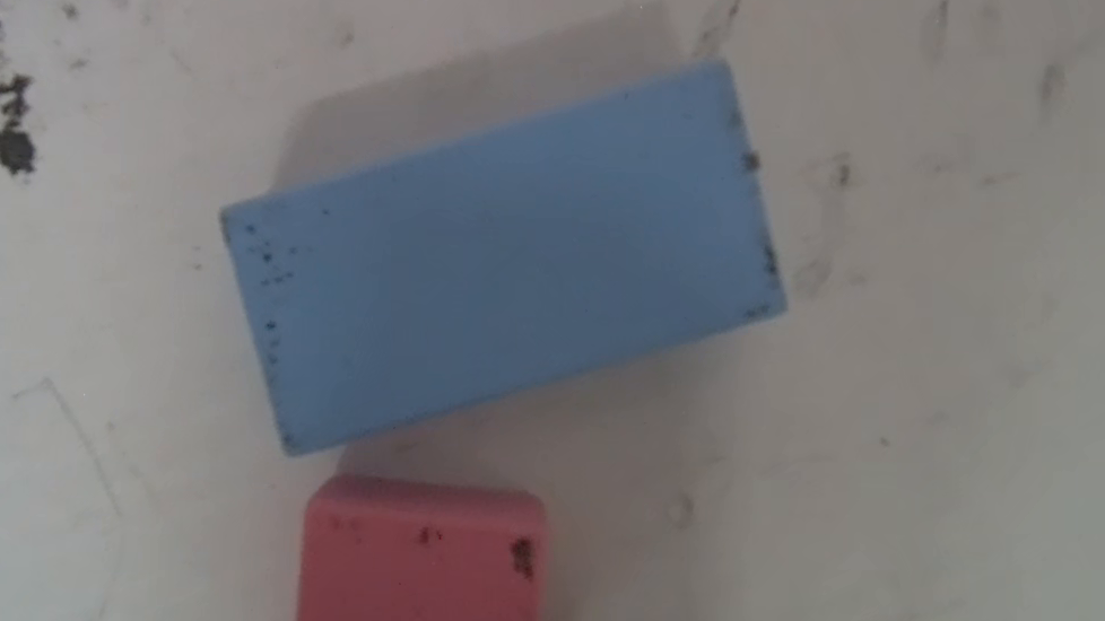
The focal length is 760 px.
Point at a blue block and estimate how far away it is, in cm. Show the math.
Position in the image: (548, 247)
Opposite edges: (252, 335), (758, 184)
Apparent size = √((758 - 252)² + (335 - 184)²) = 528 px
Physical size ≈ 6.0 cm
Depth = focal length · physical size / apparent size = 760 · 6.0 / 528 = 8.6 cm
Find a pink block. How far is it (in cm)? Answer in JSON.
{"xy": [420, 558], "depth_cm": 8.5}
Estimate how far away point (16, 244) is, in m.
0.101
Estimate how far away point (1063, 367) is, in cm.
10.1
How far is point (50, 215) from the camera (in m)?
0.101
